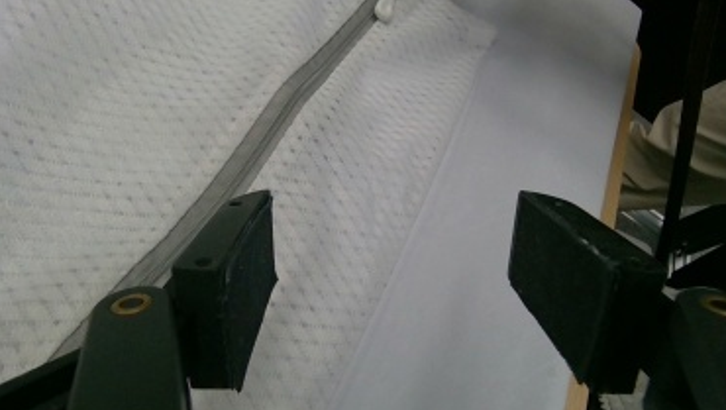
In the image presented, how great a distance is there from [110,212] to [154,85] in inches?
2.36

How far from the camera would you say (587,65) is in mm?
298

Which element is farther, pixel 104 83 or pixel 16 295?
pixel 104 83

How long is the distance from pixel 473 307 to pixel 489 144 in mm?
92

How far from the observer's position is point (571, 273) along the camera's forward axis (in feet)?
0.270

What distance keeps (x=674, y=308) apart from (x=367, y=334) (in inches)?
4.33

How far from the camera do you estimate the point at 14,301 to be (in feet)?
0.413

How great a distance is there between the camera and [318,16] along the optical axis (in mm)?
228

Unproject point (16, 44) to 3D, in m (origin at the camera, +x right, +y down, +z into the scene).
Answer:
(-0.134, -0.062, 0.162)

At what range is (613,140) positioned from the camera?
0.893ft

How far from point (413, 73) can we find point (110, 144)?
0.499ft

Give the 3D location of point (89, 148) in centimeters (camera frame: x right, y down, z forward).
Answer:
(-10.2, -2.1, 15.6)

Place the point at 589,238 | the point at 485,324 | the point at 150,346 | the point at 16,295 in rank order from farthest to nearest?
1. the point at 485,324
2. the point at 16,295
3. the point at 589,238
4. the point at 150,346

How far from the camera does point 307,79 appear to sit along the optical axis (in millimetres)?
205

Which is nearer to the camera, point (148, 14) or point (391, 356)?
point (391, 356)

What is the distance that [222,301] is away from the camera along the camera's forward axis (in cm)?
7.2

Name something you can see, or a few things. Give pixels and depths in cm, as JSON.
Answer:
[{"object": "zipper", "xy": [269, 128], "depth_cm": 18.6}]

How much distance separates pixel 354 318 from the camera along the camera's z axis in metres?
0.162
